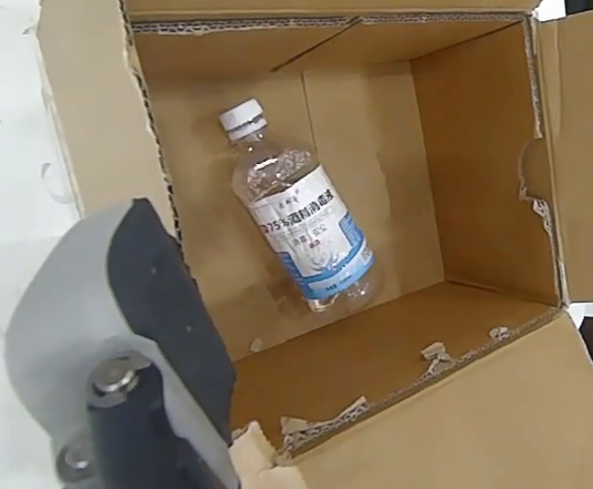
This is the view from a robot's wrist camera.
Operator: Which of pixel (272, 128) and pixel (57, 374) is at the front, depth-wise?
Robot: pixel (57, 374)
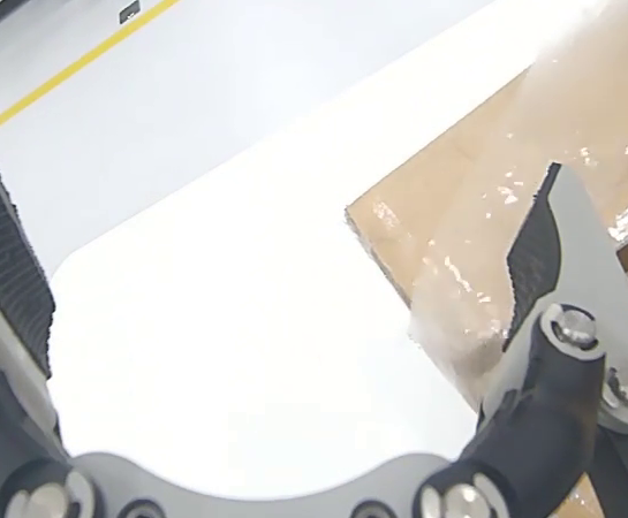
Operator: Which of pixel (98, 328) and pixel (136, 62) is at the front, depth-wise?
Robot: pixel (98, 328)
